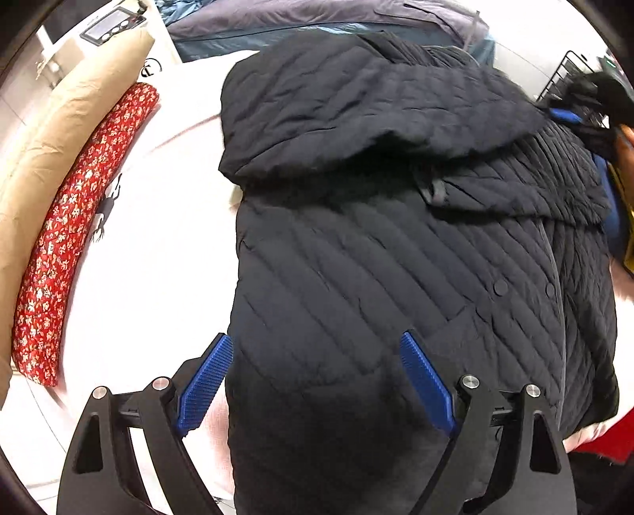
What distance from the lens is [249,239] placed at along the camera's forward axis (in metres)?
0.18

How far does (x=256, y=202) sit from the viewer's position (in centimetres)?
19.1

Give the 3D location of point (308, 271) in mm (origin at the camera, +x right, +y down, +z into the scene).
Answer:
(-5, 3, 164)

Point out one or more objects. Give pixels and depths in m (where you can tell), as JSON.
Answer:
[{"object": "pink bed", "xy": [159, 258]}, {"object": "black quilted jacket", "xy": [396, 258], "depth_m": 0.160}]

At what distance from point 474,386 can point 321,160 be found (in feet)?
0.48

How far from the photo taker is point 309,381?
0.14 m

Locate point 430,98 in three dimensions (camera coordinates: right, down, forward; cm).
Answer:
(8.4, -12.3, 13.0)

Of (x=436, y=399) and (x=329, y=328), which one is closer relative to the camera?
(x=436, y=399)

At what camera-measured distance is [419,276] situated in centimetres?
15.4

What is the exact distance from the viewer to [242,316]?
15.9cm

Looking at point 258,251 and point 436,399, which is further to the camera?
point 258,251

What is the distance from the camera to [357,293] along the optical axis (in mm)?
155

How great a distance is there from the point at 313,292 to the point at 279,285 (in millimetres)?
24

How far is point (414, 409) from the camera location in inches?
4.86

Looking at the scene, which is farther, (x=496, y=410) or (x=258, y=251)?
(x=258, y=251)

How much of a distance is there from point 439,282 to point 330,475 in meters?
0.15

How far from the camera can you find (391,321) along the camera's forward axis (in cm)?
14.6
